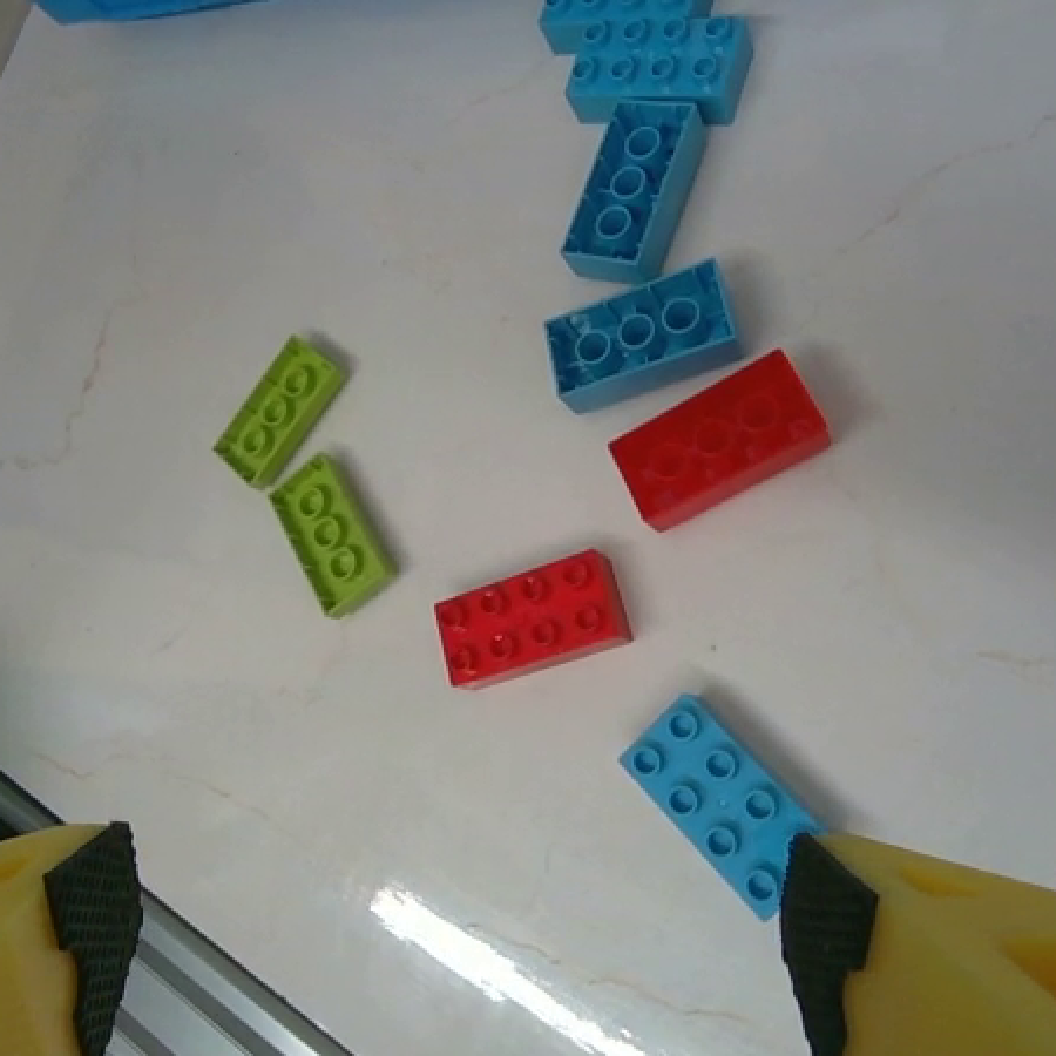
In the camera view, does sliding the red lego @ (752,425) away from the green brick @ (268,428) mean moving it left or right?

Right

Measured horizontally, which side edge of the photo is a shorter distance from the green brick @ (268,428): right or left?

Left

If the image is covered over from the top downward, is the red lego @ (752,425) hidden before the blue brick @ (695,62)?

No

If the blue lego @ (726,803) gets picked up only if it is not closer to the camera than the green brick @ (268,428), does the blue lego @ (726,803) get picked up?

No

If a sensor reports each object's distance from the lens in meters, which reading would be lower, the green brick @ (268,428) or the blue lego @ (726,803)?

The blue lego

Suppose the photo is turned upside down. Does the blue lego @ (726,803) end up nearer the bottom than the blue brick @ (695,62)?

No

